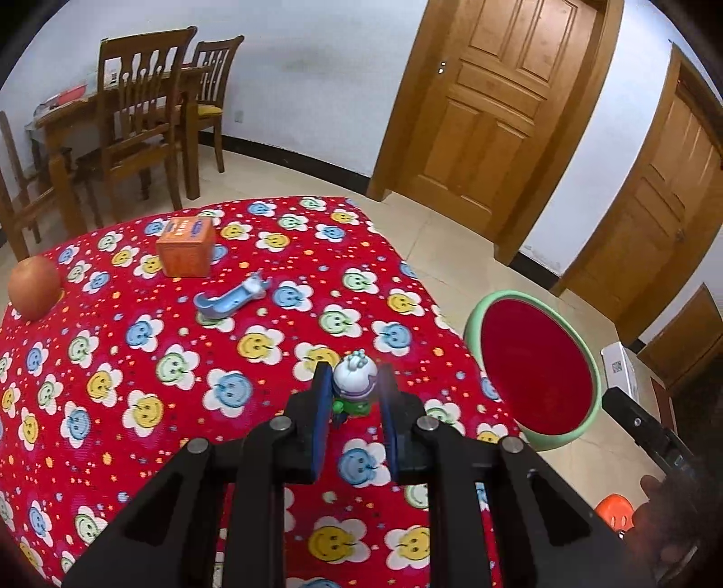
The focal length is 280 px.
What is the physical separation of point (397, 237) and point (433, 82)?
3.251 ft

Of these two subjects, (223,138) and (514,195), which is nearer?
(514,195)

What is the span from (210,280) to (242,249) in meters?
0.057

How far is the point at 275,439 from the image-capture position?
6.5cm

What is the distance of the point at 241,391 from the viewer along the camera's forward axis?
0.592ft

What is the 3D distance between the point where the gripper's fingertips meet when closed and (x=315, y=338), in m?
0.104

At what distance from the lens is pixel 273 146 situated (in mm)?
1658

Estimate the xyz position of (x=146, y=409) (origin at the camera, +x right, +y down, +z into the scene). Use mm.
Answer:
(-154, 80, 146)

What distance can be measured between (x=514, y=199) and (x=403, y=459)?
1.814 m

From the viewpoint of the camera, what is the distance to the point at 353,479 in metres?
0.156

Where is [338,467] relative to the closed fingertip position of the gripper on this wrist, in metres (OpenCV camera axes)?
(-0.013, 0.076, 0.030)

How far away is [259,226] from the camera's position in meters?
0.314

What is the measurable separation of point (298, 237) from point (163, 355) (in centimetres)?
19.9

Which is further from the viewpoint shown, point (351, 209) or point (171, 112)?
point (171, 112)

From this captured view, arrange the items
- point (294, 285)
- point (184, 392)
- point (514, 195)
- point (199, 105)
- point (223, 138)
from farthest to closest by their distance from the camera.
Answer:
point (223, 138), point (514, 195), point (199, 105), point (294, 285), point (184, 392)

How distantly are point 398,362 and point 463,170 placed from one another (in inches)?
64.72

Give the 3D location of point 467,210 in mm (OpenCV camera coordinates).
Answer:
(705, -577, 1635)

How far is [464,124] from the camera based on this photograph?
1.315 meters

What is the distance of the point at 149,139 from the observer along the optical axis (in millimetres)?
791

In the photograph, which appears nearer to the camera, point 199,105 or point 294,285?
point 294,285

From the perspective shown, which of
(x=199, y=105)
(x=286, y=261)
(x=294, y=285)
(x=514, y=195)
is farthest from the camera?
(x=514, y=195)

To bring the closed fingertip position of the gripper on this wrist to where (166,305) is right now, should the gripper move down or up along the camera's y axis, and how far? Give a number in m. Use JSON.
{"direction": "up", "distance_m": 0.030}

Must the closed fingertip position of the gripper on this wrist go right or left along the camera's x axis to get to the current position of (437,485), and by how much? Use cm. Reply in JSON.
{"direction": "right", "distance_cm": 1.8}

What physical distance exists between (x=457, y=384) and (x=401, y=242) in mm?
1234

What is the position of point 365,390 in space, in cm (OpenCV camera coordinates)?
(0.3, 3.6, 10.6)

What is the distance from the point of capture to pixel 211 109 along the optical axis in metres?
1.113

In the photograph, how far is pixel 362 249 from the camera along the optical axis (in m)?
0.327
